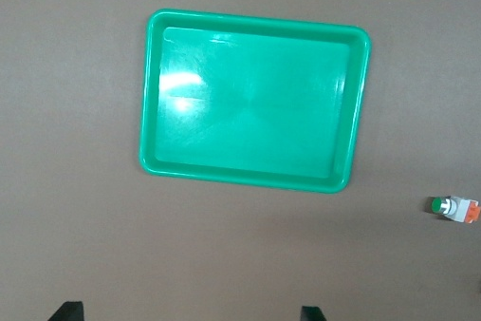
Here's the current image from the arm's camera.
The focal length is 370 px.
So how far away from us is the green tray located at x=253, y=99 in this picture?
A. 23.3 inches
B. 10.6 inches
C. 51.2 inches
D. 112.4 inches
A.
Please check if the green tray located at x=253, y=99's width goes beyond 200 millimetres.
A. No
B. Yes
B.
